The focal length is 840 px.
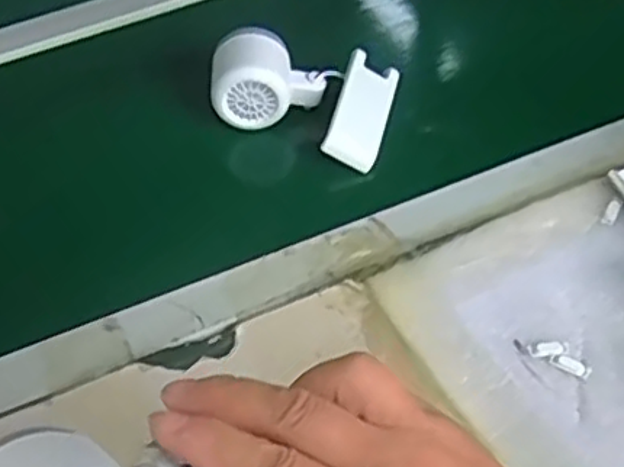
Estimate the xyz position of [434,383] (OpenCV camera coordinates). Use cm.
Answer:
(7.1, 8.8, 48.7)

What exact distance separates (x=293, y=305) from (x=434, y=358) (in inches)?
3.67

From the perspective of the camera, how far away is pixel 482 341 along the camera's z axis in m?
0.50

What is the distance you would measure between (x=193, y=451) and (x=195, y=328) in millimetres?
257

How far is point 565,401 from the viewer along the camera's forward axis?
476 mm

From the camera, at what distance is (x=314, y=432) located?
0.27 metres

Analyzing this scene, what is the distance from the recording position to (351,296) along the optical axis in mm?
531

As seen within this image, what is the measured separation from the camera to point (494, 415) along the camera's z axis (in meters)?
0.47

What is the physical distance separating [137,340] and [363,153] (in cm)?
20.8

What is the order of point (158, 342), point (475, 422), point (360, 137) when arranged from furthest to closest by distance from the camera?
1. point (360, 137)
2. point (158, 342)
3. point (475, 422)

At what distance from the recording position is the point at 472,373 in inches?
19.17

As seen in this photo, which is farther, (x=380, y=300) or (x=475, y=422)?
(x=380, y=300)

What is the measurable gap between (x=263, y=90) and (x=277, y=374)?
0.719ft

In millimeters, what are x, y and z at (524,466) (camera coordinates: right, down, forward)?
(115, 126, 455)

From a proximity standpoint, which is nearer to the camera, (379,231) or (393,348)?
(393,348)

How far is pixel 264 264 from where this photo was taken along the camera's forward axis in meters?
0.55

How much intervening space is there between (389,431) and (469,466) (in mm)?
29

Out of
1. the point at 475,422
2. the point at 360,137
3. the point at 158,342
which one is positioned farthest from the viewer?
the point at 360,137

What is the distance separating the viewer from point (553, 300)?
1.698 feet

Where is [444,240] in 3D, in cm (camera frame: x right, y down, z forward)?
(8.5, 0.5, 54.3)

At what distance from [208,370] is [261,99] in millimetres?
216

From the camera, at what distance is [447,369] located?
49.0 centimetres
